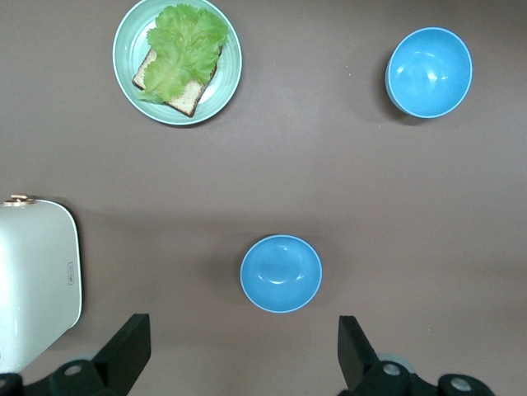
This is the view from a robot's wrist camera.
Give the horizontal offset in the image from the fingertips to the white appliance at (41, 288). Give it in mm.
For the white appliance at (41, 288): 304 millimetres left.

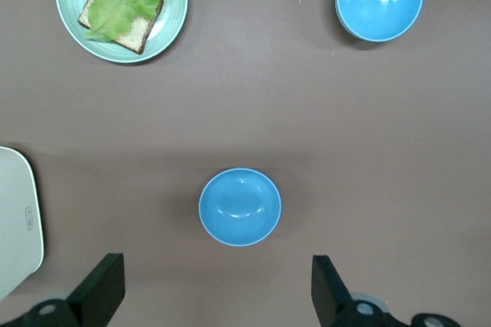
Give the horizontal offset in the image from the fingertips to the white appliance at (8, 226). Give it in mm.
For the white appliance at (8, 226): 330 millimetres left.

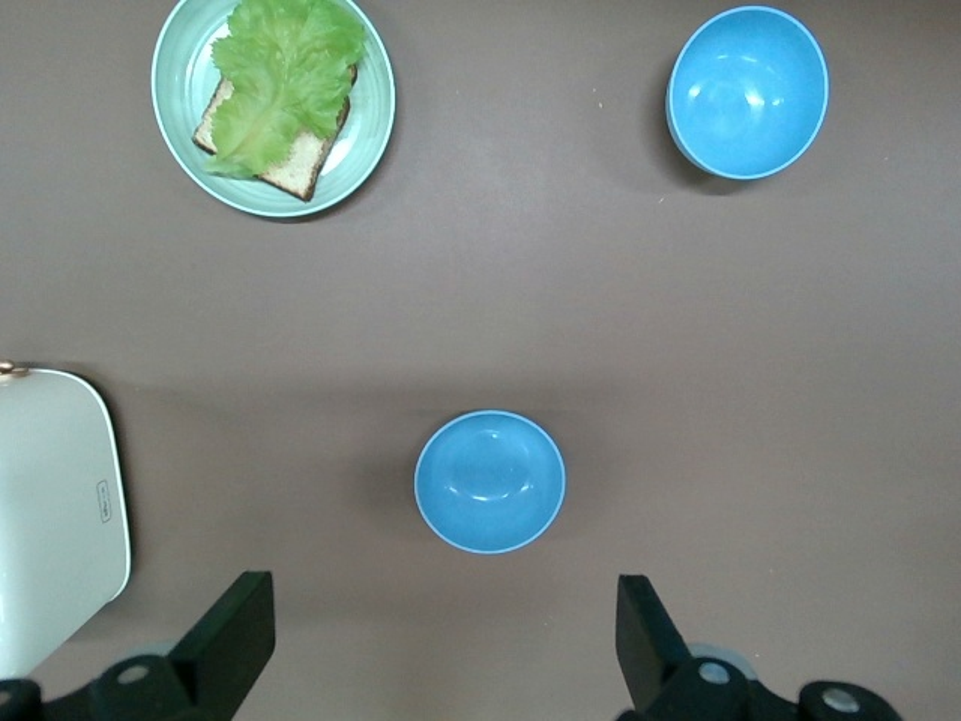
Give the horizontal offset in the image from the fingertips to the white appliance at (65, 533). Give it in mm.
For the white appliance at (65, 533): 326 millimetres left.

